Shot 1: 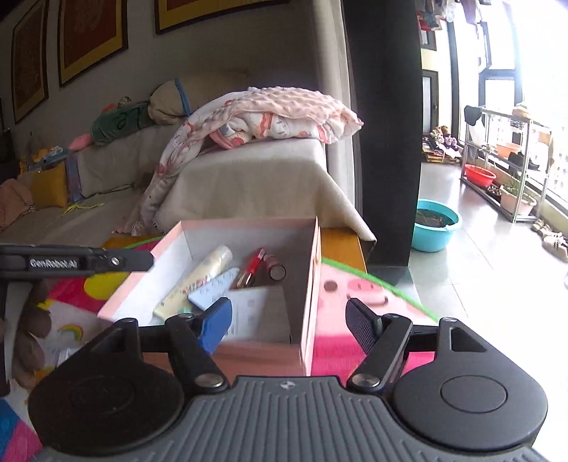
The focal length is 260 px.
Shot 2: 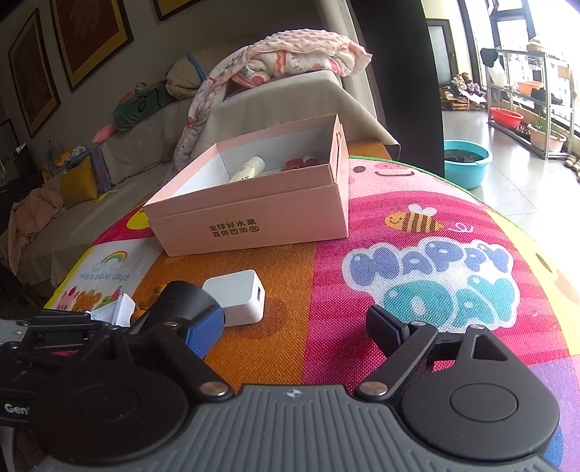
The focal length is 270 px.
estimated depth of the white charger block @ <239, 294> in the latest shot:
17.2 cm
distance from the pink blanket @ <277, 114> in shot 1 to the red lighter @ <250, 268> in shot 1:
28.7 cm
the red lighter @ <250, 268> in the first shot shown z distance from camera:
33.2 cm
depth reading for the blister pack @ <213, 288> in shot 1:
30.4 cm
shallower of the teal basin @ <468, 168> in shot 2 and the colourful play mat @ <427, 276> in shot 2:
the colourful play mat
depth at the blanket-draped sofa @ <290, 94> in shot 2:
43.1 cm
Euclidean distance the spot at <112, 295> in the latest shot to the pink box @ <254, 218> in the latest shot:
19.9 cm
